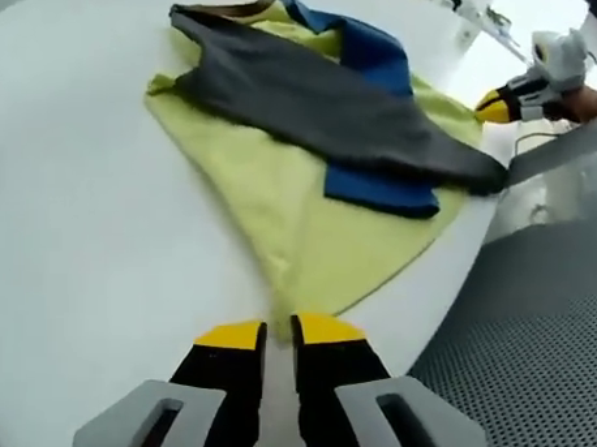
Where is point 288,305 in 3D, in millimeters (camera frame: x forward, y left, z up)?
(138, 5, -42)

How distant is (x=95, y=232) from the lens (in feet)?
0.427

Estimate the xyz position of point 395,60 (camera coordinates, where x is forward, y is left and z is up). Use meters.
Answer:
(0.250, -0.110, 0.173)

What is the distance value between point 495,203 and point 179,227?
0.936 feet

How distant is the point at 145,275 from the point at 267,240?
69 millimetres

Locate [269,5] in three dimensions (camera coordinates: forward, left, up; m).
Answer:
(0.271, 0.034, 0.275)

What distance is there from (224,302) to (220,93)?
0.143 metres

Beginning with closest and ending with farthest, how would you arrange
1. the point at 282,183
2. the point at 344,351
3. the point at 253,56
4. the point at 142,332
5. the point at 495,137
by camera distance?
the point at 344,351 < the point at 142,332 < the point at 282,183 < the point at 253,56 < the point at 495,137

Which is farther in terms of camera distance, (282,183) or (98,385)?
(282,183)

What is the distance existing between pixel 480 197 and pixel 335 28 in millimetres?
238

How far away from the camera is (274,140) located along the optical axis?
187mm

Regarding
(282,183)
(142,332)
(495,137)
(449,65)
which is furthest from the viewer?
(449,65)

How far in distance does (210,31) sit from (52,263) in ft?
0.852

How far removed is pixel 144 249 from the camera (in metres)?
0.135

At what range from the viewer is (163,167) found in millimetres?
162

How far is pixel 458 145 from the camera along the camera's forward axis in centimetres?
23.2

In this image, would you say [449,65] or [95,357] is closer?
[95,357]

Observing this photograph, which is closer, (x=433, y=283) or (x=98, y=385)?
(x=98, y=385)

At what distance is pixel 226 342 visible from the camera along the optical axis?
9.1 centimetres

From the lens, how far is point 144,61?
0.211 metres

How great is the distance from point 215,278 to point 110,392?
8.8 centimetres

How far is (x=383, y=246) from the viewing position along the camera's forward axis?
0.173 m

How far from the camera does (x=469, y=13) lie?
2.069 metres
